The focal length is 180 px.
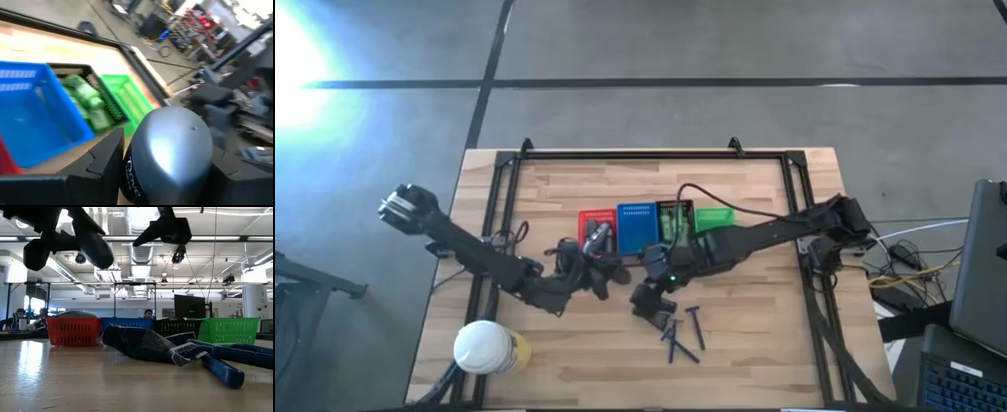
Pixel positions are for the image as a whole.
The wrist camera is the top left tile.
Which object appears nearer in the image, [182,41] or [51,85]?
[51,85]

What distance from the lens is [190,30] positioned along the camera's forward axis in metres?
3.353

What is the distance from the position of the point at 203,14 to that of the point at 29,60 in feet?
11.345

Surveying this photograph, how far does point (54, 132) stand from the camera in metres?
0.302

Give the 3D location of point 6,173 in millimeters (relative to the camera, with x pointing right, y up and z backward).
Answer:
(-139, -76, -192)

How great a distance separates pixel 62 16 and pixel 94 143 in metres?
2.197

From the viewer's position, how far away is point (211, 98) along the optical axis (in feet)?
0.723

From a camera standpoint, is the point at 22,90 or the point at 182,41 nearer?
the point at 22,90

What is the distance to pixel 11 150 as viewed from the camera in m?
0.247

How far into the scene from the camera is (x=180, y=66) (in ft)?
11.552

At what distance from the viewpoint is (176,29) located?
11.159ft

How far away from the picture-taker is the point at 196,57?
3541 millimetres

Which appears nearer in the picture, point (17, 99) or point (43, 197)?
point (43, 197)

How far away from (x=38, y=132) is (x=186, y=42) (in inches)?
139.93

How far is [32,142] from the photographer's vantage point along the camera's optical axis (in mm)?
272

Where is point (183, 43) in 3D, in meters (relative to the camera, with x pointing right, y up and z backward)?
(0.873, 1.100, -3.488)

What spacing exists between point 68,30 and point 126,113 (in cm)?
34.4
